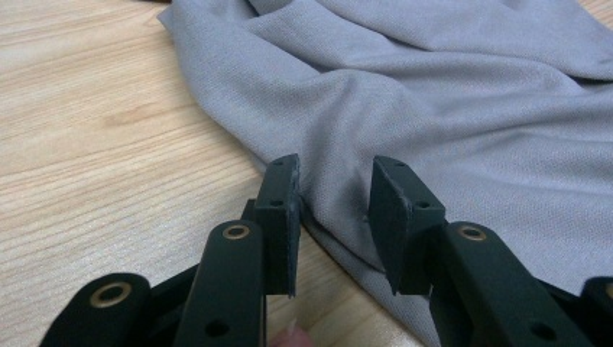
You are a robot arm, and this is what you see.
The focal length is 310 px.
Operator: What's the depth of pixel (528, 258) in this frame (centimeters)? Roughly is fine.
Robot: around 10 centimeters
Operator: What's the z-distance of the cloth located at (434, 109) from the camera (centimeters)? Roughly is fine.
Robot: around 13 centimeters
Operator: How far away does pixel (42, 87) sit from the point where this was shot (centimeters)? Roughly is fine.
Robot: around 13 centimeters
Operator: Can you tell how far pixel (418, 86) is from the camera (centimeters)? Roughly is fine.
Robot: around 15 centimeters
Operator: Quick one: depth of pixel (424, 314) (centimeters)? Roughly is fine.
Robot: around 8 centimeters
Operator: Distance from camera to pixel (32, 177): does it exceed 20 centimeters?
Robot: no
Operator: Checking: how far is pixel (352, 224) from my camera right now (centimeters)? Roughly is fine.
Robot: around 9 centimeters
